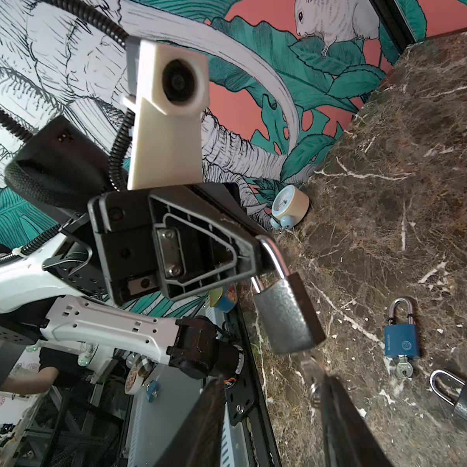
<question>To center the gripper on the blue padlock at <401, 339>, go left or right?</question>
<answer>right</answer>
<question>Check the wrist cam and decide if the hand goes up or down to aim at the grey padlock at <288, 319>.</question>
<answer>up</answer>
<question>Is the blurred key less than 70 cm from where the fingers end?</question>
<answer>yes</answer>
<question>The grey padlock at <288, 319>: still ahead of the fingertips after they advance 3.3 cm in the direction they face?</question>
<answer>no</answer>
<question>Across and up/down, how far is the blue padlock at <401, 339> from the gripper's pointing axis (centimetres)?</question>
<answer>right: 15.9 / down: 15.0</answer>
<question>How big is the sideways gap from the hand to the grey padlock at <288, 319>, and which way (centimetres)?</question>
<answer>right: 0.9</answer>
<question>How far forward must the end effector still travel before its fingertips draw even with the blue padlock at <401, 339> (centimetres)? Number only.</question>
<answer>16.7</answer>
